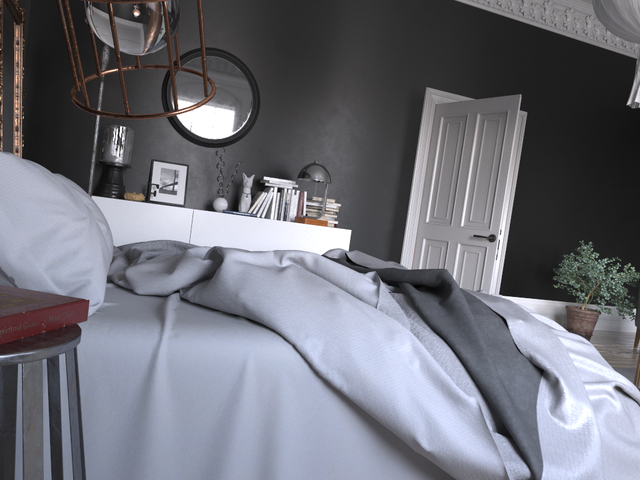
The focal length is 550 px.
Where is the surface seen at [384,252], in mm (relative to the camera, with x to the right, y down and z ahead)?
(704, 12, 6092)

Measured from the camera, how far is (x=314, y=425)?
5.69 ft

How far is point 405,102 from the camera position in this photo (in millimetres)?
5998

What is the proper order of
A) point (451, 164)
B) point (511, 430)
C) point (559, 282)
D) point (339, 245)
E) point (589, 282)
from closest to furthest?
point (511, 430)
point (339, 245)
point (451, 164)
point (589, 282)
point (559, 282)

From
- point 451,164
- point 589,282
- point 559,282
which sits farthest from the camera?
point 559,282

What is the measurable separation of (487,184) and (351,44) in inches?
78.7

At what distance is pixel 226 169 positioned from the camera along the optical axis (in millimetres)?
5393

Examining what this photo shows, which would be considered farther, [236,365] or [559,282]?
[559,282]

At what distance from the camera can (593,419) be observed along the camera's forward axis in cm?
179

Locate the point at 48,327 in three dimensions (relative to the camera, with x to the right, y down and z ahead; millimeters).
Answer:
(-503, 141, 1027)

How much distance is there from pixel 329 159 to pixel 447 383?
428cm

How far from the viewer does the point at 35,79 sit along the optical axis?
15.6 ft

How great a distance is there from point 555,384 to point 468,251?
388cm

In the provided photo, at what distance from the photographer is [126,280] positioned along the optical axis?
209 cm

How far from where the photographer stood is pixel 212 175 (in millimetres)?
5352

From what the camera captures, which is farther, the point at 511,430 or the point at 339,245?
the point at 339,245

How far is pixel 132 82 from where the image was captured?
198 inches

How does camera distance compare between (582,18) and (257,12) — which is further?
(582,18)

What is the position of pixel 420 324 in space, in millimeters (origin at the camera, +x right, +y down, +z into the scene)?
(357, 260, 1959)

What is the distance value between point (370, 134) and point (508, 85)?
6.15ft

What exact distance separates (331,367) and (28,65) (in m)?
4.38

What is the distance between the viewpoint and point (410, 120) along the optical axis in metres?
6.04

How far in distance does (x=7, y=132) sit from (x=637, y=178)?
7228 mm
